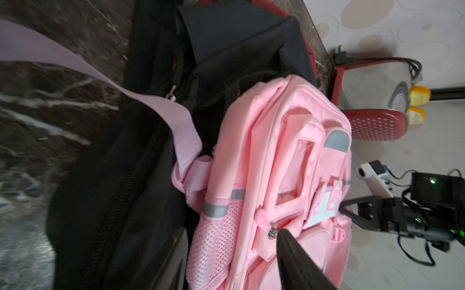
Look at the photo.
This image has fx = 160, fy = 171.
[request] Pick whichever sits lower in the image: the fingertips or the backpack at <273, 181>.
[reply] the fingertips
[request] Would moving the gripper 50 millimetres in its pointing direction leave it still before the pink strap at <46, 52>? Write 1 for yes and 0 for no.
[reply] 1
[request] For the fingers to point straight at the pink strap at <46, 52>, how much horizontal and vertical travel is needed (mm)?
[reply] left: 146 millimetres / up: 91 millimetres
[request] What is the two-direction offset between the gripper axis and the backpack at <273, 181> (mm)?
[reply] right: 45 millimetres / down: 24 millimetres
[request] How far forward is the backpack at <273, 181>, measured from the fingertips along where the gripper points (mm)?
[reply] 76 millimetres
